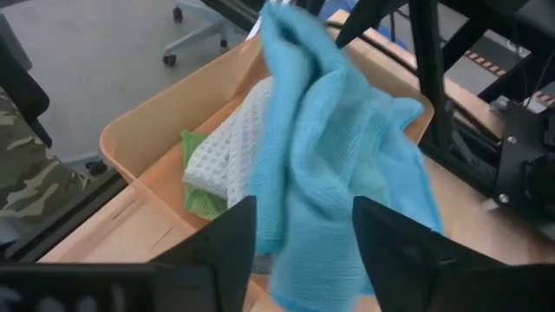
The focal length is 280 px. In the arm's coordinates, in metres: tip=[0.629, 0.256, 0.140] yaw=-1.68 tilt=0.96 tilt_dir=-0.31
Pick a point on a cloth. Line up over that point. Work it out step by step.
Cloth: at (315, 282)
Spot straight below the gripper: (282, 229)
Offset right in the picture ≈ 0.018 m
Offset up in the picture ≈ -0.022 m
Picture right, in the arm's axes = (cos(yaw), sin(yaw)) = (cos(-1.68), sin(-1.68)) = (-0.109, -0.994)
Picture up, in the arm's axes = (-sin(yaw), cos(yaw)) = (0.994, -0.109)
Move = offset right × picture right + offset up × picture up = 0.018 × (-0.109, -0.994) + (-0.022) × (0.994, -0.109) = (-0.024, -0.015) m
New position = tip + move = (0.629, 0.256) + (-0.024, -0.015) = (0.605, 0.241) m
Length of the move = √((-0.024)² + (-0.015)²) = 0.028 m
Lined up before the move (within 0.02 m)? 0.028 ≥ 0.02, so no
